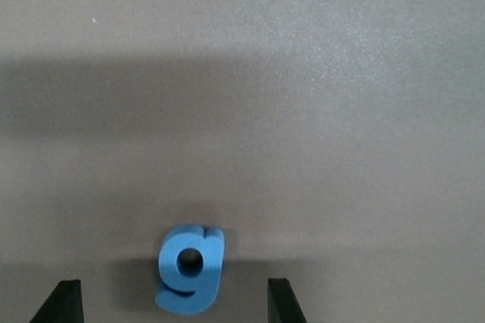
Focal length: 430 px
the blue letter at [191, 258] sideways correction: right 7 millimetres
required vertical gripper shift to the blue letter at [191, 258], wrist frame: up 14 millimetres
